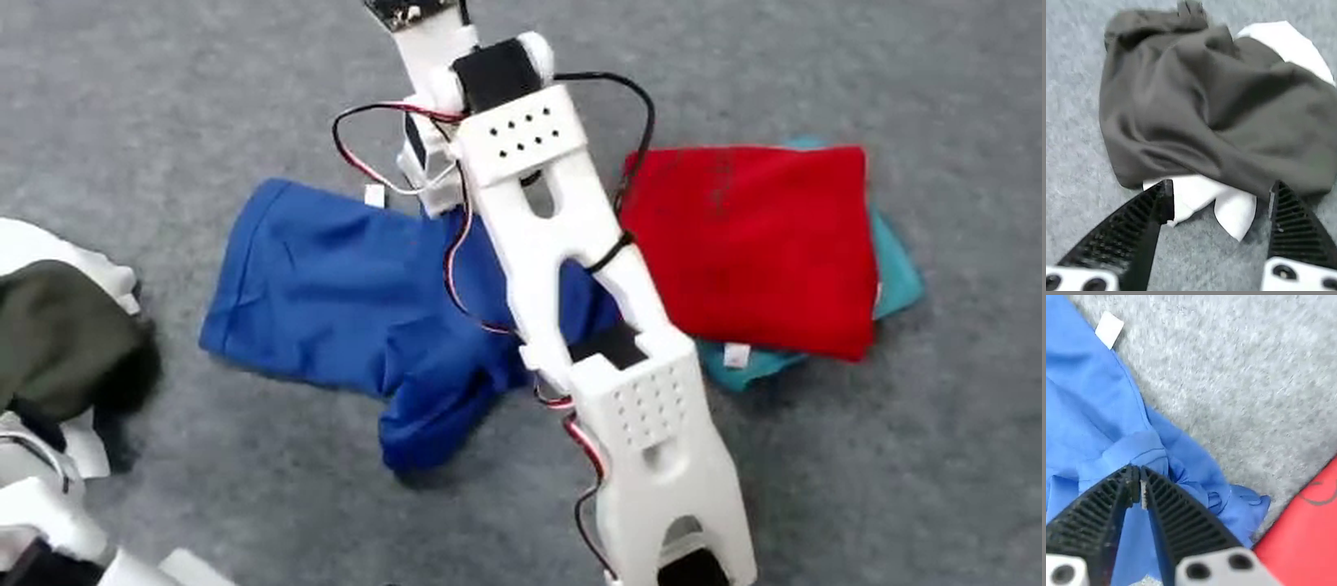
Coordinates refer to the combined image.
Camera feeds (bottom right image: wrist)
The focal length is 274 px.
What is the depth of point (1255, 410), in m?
0.194
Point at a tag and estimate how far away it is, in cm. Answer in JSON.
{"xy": [1109, 329], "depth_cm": 18.2}
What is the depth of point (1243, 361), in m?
0.186
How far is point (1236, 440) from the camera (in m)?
0.201
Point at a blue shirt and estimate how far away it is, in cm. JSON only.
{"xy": [1051, 404], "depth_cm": 18.6}
